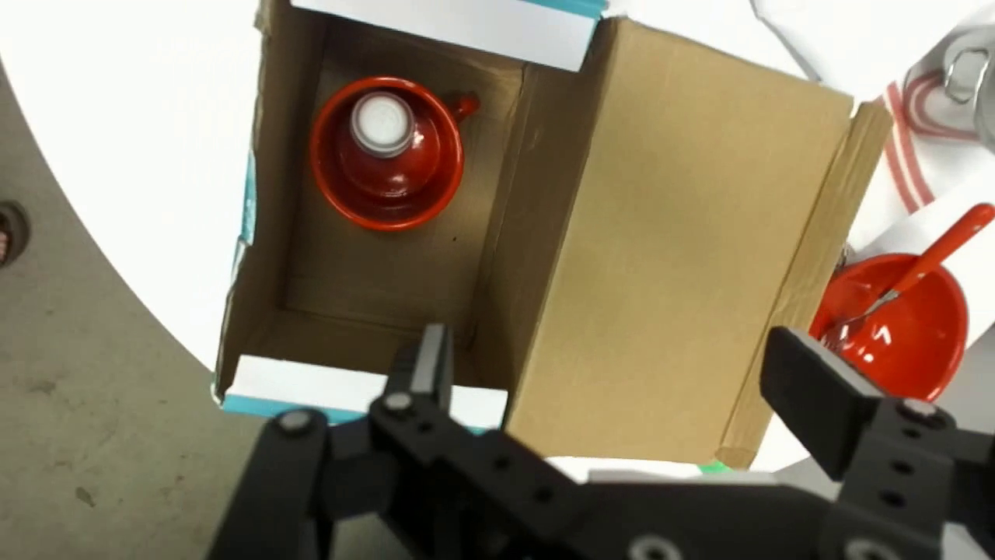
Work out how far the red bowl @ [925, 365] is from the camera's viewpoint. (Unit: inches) 19.6
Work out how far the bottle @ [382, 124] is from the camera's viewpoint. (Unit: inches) 13.9
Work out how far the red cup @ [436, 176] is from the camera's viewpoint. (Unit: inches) 15.0
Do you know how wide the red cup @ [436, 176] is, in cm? 9.3
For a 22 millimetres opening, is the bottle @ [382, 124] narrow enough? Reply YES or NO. NO
